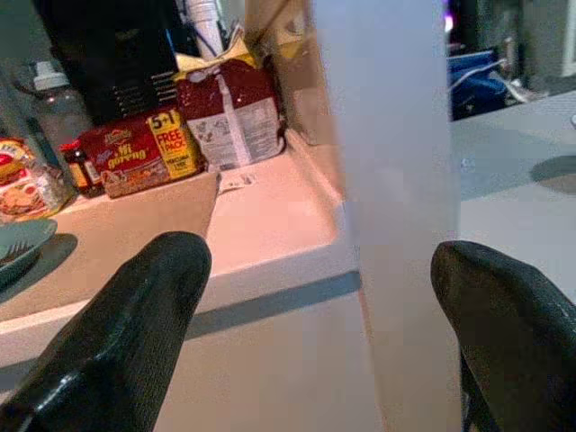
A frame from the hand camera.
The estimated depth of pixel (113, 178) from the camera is 629 mm.
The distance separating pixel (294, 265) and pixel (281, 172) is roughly 242 mm.
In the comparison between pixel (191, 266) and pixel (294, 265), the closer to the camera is pixel (191, 266).
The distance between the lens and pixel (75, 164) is 665 mm.
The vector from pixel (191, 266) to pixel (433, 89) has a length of 245 mm.
